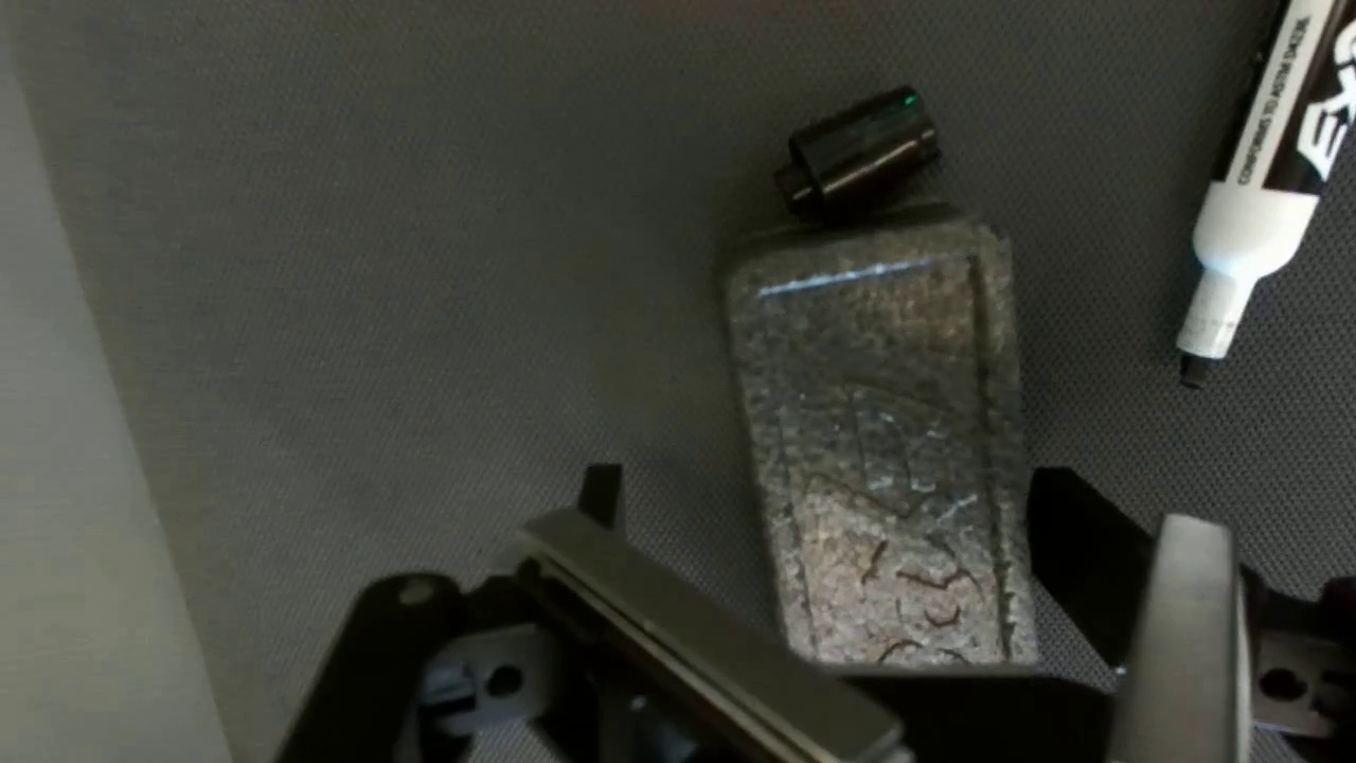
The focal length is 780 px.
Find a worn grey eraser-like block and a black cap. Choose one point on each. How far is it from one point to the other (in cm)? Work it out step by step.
Worn grey eraser-like block: pixel (880, 424), depth ~ 13.8 cm
Black cap: pixel (864, 149), depth ~ 14.4 cm
Offset across the image ~ 5.1 cm
Depth offset = 14.4 - 13.8 = 0.6 cm
Total distance = sqrt(offset across the image**2 + depth offset**2) = sqrt(5.1**2 + 0.6**2) = 5.1 cm
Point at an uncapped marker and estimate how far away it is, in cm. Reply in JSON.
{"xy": [1260, 232], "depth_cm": 14.0}
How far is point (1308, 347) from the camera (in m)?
0.157
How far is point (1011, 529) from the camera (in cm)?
14.2
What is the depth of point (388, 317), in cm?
17.2
